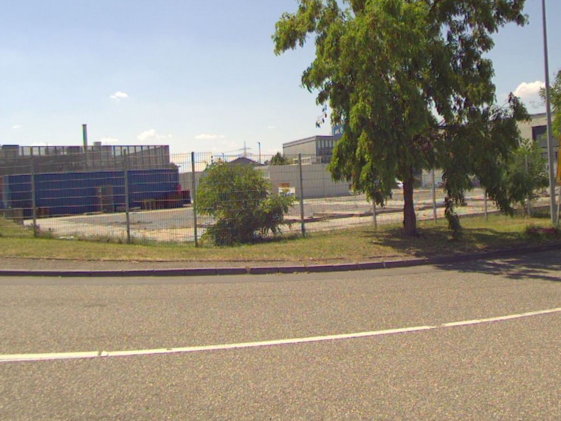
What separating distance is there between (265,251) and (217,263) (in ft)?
6.81

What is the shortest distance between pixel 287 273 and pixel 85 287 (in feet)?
10.9

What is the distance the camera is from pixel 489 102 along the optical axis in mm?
12064

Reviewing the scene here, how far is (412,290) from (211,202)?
5943mm

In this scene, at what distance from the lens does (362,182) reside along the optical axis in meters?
12.2

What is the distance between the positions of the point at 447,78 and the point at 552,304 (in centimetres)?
579

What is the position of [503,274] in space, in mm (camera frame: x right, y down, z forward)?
(3949, 1091, 9978)

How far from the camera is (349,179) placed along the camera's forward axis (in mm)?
14934

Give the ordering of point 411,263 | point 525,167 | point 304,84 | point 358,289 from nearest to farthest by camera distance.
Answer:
1. point 358,289
2. point 411,263
3. point 304,84
4. point 525,167

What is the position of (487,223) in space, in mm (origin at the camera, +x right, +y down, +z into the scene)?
(6820, 382, 18444)

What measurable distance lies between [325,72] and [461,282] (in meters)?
5.51

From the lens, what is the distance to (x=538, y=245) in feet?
43.9

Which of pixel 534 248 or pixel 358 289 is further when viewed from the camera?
pixel 534 248

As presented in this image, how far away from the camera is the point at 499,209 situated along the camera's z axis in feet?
40.3

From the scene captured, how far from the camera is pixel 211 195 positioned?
1303 centimetres

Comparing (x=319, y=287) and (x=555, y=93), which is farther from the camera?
(x=555, y=93)

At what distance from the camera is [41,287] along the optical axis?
887 cm

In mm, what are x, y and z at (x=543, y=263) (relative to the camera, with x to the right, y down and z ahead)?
(5319, 1029, 11382)

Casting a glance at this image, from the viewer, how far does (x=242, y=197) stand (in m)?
13.7

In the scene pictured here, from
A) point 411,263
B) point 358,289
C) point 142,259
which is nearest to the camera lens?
point 358,289

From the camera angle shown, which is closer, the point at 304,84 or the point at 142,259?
the point at 142,259

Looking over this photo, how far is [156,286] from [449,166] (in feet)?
22.6

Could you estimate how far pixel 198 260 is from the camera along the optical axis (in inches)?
437
